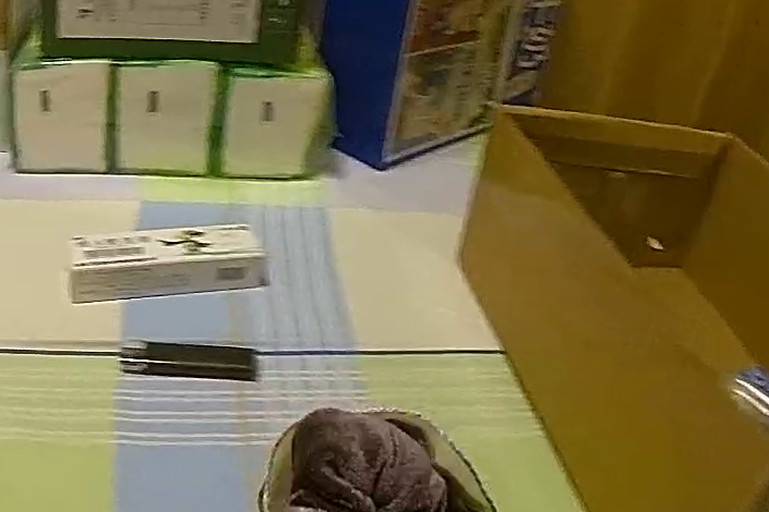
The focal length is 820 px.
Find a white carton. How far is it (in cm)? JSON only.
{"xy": [190, 256], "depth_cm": 51.0}
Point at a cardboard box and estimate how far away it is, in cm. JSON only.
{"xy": [596, 271], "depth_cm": 40.5}
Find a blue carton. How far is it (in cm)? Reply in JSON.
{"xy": [444, 1], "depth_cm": 63.5}
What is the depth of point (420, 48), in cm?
64.4
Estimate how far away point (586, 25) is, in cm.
86.5
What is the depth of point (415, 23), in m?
0.623
